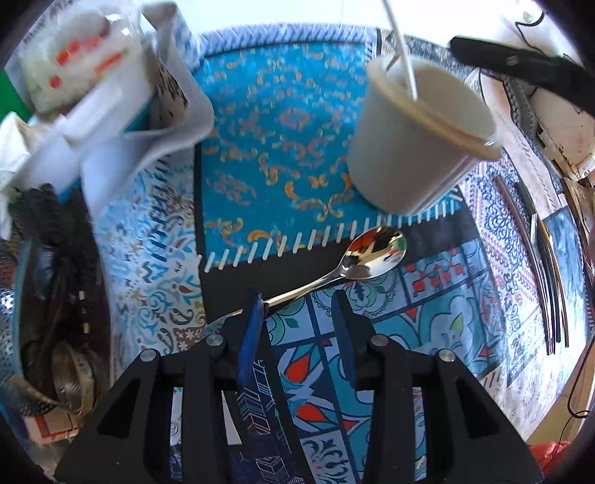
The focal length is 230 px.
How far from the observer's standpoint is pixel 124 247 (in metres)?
0.125

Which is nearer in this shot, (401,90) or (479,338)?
(401,90)

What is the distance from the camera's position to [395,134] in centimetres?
10.1

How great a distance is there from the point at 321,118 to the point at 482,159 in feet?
0.516

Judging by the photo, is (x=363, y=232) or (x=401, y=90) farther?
(x=363, y=232)

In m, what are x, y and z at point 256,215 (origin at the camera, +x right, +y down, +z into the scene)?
(-0.029, -0.018, 0.161)

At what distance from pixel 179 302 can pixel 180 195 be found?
8.4 cm

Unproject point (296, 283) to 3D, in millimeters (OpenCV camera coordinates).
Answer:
(-1, 28, 145)

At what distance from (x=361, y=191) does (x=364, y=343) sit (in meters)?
0.117

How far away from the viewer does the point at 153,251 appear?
0.481 ft

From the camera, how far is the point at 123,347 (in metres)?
0.100

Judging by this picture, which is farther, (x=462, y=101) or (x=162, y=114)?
(x=162, y=114)

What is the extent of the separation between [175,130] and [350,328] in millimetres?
166

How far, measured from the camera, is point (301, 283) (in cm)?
14.5

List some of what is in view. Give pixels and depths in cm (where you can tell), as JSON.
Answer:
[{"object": "white cup", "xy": [420, 138], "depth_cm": 9.0}, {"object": "white stick", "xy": [404, 56]}, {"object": "shiny metal spoon", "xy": [372, 255], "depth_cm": 14.8}]

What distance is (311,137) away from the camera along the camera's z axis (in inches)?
7.44

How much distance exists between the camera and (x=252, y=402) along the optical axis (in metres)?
0.116

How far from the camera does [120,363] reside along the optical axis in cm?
9.3
